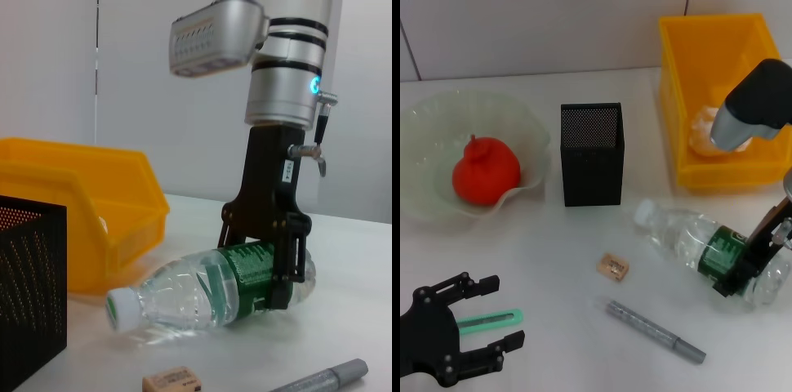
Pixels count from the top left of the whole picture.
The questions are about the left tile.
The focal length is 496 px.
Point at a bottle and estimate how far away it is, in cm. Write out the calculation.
Position in the image: (179, 298)
Edge pixels: (185, 256), (200, 328)
Apparent size = sqrt((200 - 185)^2 + (328 - 256)^2) = 74 px
Real size ≈ 5.7 cm
Depth = focal length * real size / apparent size = 496 * 5.7 / 74 = 38.2 cm
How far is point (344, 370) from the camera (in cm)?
34.5
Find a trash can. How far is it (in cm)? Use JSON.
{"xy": [58, 188], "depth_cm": 43.9}
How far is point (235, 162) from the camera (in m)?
0.855
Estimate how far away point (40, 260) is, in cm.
33.3
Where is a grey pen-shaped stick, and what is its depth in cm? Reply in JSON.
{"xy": [322, 380], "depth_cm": 33.2}
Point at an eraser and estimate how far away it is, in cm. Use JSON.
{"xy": [171, 380], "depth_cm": 32.5}
